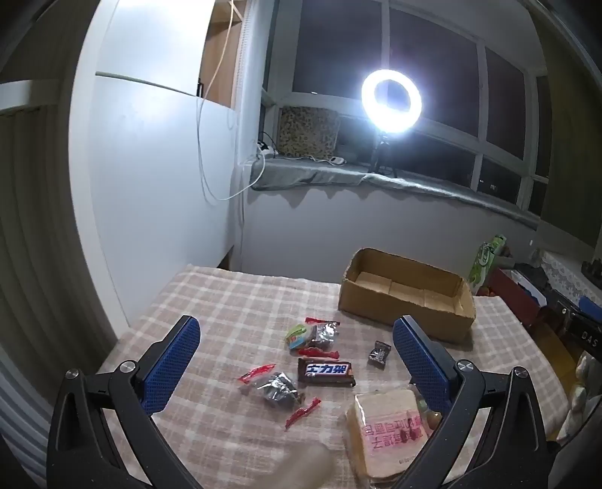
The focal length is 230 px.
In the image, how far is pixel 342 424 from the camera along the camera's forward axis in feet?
0.688

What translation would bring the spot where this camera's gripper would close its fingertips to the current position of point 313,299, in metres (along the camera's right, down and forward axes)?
(0.031, 0.059, 0.304)

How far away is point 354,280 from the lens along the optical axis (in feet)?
1.597

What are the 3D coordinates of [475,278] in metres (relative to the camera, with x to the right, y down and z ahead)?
(0.853, 0.136, 0.866)

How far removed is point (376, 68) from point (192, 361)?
1.792 metres

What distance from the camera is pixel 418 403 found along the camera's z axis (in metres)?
0.224

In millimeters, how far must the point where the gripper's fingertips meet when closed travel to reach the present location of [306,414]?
182

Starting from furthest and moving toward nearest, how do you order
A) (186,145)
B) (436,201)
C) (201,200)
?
(436,201) → (201,200) → (186,145)

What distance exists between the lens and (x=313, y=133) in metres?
1.331

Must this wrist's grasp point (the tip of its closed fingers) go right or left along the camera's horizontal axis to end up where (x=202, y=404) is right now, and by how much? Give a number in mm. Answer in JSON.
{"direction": "left", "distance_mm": 113}

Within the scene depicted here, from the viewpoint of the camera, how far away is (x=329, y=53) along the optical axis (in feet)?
3.754

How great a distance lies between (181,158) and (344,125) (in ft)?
3.981

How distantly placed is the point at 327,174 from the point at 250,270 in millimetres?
502

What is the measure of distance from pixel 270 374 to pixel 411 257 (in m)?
0.827

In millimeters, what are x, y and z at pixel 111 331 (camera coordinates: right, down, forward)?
(-287, 126, 257)

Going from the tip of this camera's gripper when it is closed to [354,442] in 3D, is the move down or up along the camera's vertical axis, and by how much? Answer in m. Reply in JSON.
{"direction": "down", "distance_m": 0.169}

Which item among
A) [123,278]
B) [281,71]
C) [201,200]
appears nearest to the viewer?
[123,278]

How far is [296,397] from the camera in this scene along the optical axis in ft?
0.743

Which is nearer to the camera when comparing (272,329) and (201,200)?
(272,329)

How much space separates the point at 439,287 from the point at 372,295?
0.733 feet

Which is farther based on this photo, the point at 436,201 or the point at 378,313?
the point at 436,201

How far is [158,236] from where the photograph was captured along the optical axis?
0.396 metres

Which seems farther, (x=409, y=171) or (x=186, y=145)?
(x=409, y=171)

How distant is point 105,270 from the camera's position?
249mm

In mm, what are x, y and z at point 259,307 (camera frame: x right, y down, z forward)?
(-66, 101, 400)

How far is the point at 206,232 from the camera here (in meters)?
0.634

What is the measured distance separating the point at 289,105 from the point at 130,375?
157.0 cm
